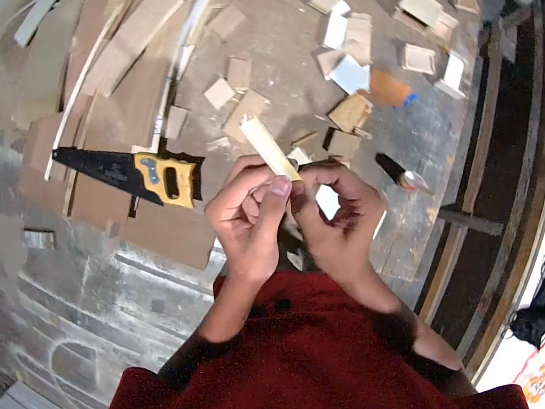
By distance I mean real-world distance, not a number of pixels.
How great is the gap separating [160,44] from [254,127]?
50.5cm

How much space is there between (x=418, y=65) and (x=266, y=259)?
62.5cm

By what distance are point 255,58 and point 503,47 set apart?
142.3cm

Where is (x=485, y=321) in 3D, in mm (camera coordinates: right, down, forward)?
(746, 432, 839)

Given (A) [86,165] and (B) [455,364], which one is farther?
(A) [86,165]

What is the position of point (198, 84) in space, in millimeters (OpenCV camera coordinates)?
(-169, -267, 641)

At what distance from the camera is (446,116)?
65.4 centimetres

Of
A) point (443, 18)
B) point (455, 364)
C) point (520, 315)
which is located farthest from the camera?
point (520, 315)

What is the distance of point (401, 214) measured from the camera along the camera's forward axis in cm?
67.4

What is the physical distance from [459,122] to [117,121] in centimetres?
81.9

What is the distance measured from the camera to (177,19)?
56.0cm

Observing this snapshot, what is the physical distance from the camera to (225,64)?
0.64 metres

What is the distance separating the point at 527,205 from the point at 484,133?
1.934 feet

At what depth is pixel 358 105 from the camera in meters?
0.65

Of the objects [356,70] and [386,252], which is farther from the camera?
[386,252]

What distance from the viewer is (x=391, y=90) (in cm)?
64.8

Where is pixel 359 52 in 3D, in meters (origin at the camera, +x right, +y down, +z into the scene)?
(0.194, -0.344, 0.616)

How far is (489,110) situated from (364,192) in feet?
4.82

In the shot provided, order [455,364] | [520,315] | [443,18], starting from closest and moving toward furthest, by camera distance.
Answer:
[455,364] → [443,18] → [520,315]

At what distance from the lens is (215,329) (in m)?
0.33

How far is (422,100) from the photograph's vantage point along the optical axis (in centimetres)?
64.9

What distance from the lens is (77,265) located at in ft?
4.27

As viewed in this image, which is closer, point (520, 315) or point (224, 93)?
point (224, 93)
